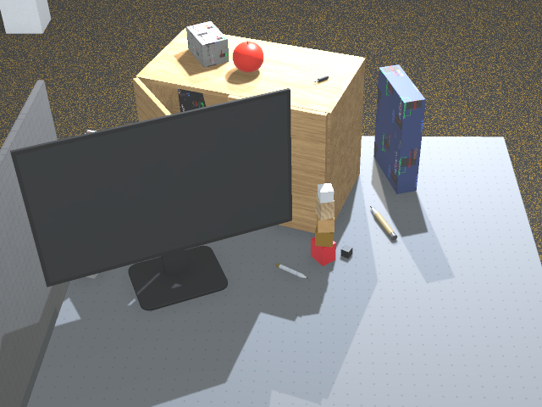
Give the depth of the box seen at (x=398, y=128) relative to the camera. I need it in m. -> 2.19
distance camera the marker seen at (x=384, y=225)
I need it in m. -> 2.17
how far away is the block seen at (x=324, y=209) from the camera in this shot
I need it in m. -> 1.98
